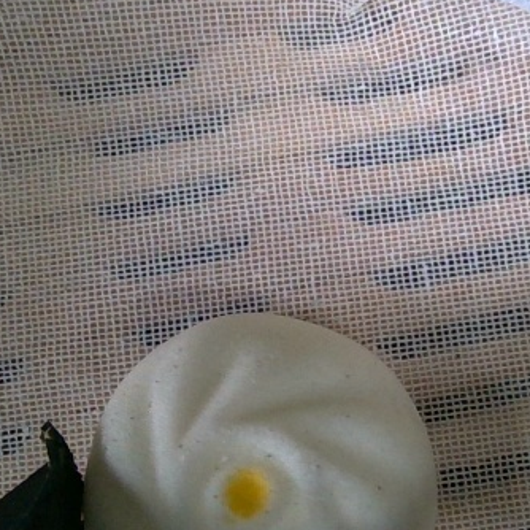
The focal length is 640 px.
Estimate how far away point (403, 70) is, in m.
0.128
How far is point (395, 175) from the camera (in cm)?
12.7
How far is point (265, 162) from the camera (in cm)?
12.7
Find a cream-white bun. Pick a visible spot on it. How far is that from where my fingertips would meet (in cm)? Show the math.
Where the fingertips would meet: pixel (337, 471), depth ≈ 10.2 cm
Cream-white bun: pixel (262, 486), depth ≈ 8.4 cm
Forward = object depth - fingertip depth = 8.4 - 10.2 = -1.8 cm
Right of the fingertips ≈ -1.1 cm
Down from the fingertips ≈ -0.2 cm
Straight-line distance = sqrt(forward^2 + right^2 + down^2) = sqrt((-1.8)^2 + (-1.1)^2 + (-0.2)^2) = 2.1 cm
